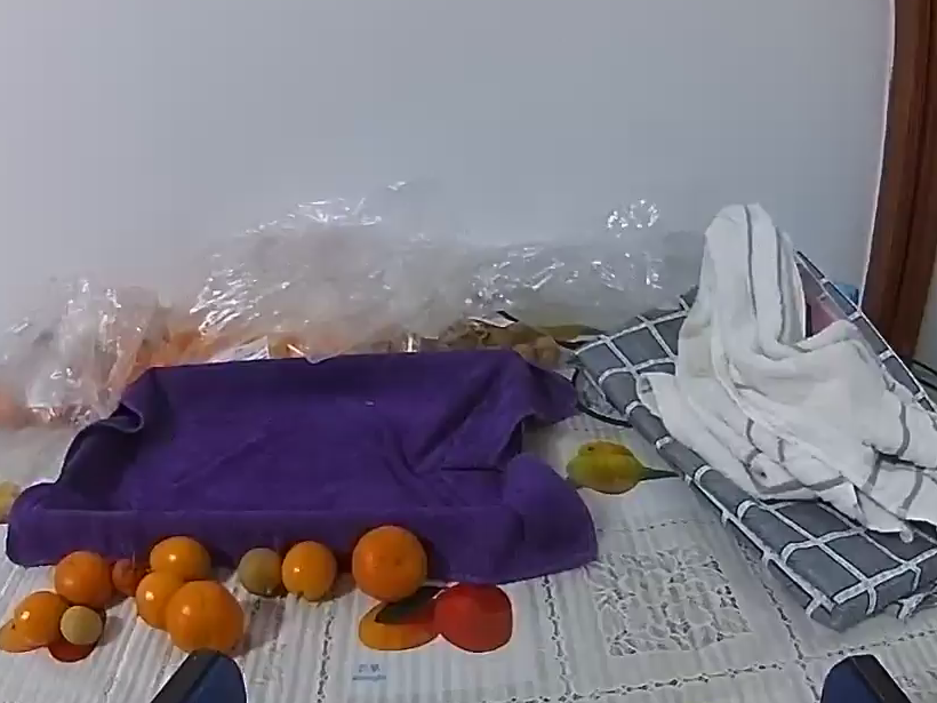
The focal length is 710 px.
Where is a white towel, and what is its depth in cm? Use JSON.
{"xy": [794, 416], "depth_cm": 41.3}
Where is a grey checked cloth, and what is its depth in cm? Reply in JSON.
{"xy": [851, 570], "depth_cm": 35.3}
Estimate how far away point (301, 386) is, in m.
0.556
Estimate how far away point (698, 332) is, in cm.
54.9
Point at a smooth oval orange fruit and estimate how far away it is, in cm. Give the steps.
Location: (389, 566)
Opposite edges: (362, 590), (415, 536)
Span in the image = √((415 - 362)² + (590 - 536)²) = 76 px
Real span ≈ 4.2 cm
Distance from the camera = focal length · real span / span in the image = 710 · 4.2 / 76 = 39.2 cm
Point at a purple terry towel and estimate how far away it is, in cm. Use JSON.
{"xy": [235, 457], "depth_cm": 49.3}
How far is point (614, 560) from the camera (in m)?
0.407
